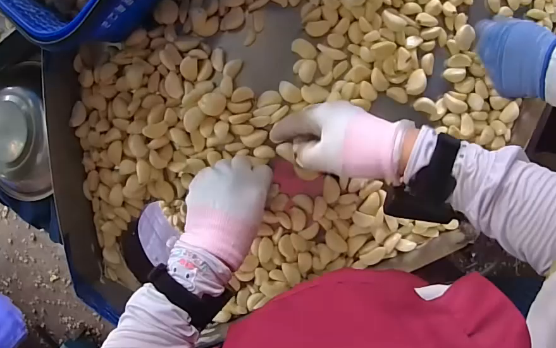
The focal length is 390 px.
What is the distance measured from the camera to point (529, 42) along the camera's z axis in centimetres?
31.2

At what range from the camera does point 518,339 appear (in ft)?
0.499

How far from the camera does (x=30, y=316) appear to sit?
4.355ft

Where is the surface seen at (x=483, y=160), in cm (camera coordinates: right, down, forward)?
(17.7, -1.1, 30.1)

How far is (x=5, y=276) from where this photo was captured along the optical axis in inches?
51.84

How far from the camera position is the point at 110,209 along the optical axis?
0.480 m

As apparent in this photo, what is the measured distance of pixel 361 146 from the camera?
0.336m

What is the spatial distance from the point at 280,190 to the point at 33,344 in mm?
1576

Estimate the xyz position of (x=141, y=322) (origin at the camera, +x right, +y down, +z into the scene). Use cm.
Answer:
(-13.1, 14.1, 33.3)

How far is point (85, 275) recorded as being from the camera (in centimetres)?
46.5

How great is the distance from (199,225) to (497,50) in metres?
0.358

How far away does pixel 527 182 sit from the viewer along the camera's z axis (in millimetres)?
279

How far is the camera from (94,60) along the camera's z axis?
18.19 inches

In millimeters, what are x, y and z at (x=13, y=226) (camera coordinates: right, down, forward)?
(-1069, 218, 1284)
